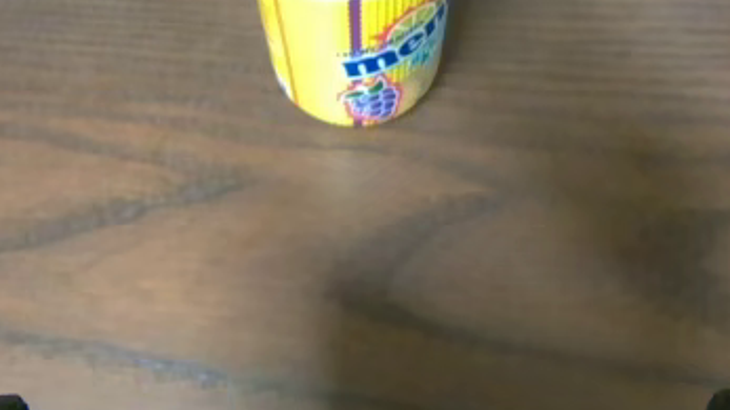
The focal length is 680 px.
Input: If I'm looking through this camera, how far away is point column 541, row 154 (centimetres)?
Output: Around 22.6 cm.
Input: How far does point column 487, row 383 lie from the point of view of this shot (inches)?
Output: 7.9 in from the camera.
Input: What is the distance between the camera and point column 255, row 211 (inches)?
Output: 8.7 in, roughly.
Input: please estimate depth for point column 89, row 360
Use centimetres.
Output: The depth is 20.4 cm.
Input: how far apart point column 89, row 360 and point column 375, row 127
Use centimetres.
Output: They're about 11.6 cm apart.
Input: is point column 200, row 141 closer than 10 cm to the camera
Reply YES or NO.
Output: NO
